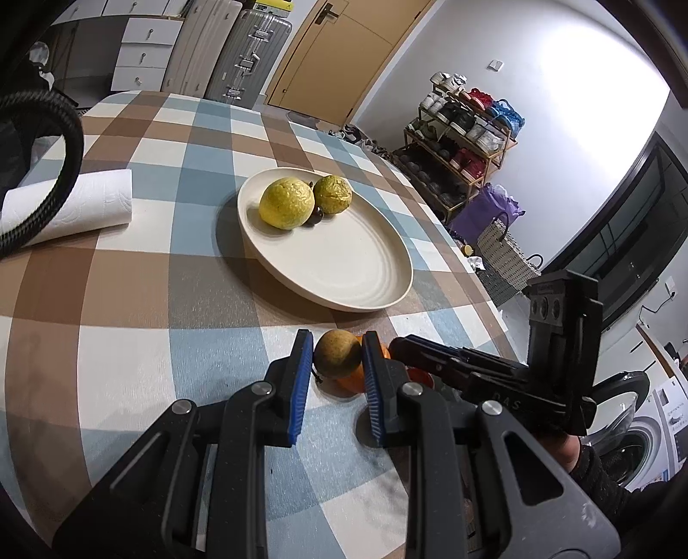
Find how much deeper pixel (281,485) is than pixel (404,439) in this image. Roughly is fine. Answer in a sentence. The depth gap between pixel (404,439) and the farther pixel (281,485) is 5cm.
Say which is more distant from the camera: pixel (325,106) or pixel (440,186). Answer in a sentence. Of pixel (325,106) and pixel (440,186), the one with the larger depth is pixel (325,106).
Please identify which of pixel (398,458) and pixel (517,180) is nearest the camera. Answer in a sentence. Measured from the camera, the closer of pixel (398,458) and pixel (517,180) is pixel (398,458).
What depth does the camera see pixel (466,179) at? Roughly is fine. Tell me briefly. The image puts pixel (466,179) at a depth of 140cm.
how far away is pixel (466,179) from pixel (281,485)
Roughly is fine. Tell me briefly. The Euclidean distance from pixel (281,485) to pixel (466,179) measures 166cm.
